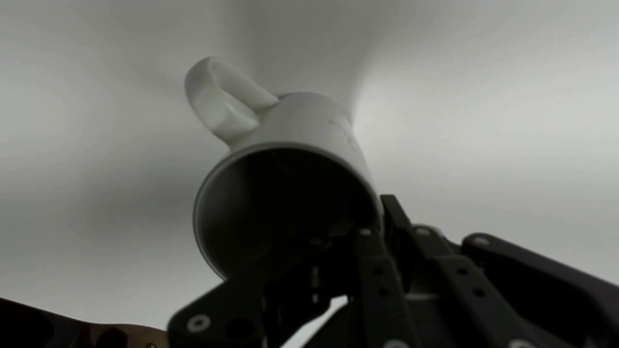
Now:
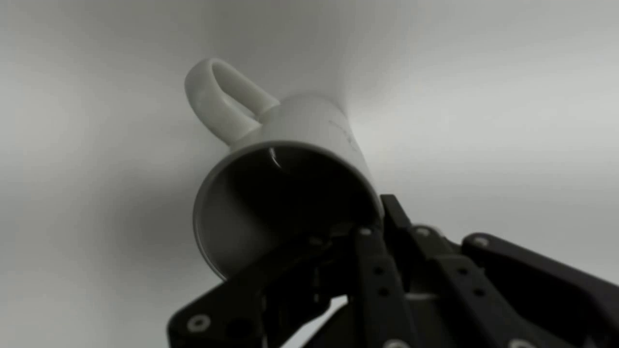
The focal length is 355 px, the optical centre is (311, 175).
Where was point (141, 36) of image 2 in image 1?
[161, 42]
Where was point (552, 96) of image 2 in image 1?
[529, 185]
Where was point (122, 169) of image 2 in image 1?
[121, 152]
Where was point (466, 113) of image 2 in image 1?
[450, 180]
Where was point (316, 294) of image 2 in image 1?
on the gripper
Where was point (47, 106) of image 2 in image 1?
[55, 82]
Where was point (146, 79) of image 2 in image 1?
[159, 82]
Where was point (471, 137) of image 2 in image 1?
[448, 200]
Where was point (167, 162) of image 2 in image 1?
[165, 156]
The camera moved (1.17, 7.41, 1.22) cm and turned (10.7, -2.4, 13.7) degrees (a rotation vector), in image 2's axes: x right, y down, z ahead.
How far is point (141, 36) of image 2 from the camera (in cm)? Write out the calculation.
Same point in image 1: (161, 42)
Lens distortion: small
Corrected for the turn = (161, 42) rotated by (-10.7, 2.4, -13.7) degrees = (166, 149)
Disparity in y = 149 - 36 = 113 px
Pixels from centre = 149 - 175 = -26 px
Depth = (focal length · move down - pixels from centre · move ahead) / disparity = (355 · 7.41 - (-26) · 1.22) / 113 = (2630.55 - (-31.72)) / 113 = 2662.27 / 113 = 23.6 cm
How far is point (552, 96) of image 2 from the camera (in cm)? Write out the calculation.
Same point in image 1: (529, 185)
Lens distortion: small
Corrected for the turn = (529, 185) rotated by (-10.7, 2.4, -13.7) degrees = (556, 197)
Disparity in y = 197 - 96 = 101 px
Pixels from centre = 197 - 175 = 22 px
Depth = (focal length · move down - pixels from centre · move ahead) / disparity = (355 · 7.41 - 22 · 1.22) / 101 = (2630.55 - 26.84) / 101 = 2603.71 / 101 = 25.8 cm
